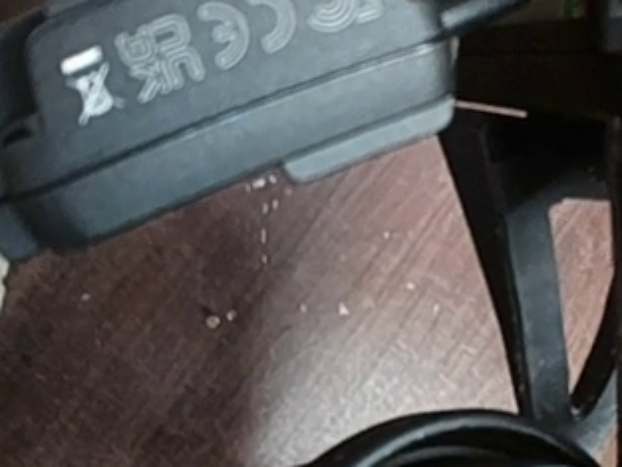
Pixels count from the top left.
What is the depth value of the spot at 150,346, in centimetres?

19.1

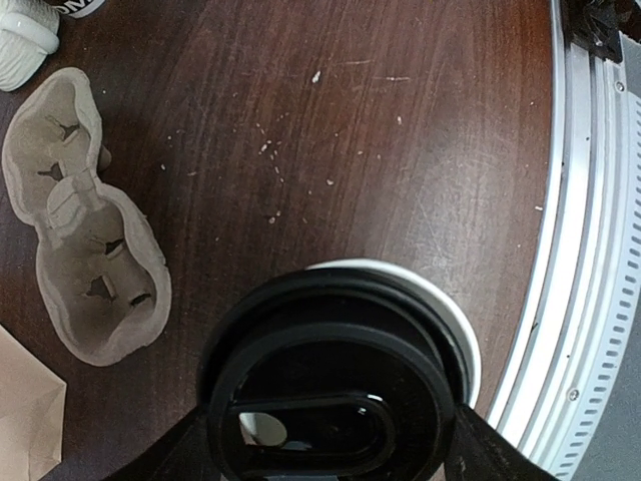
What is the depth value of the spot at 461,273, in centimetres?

21.4

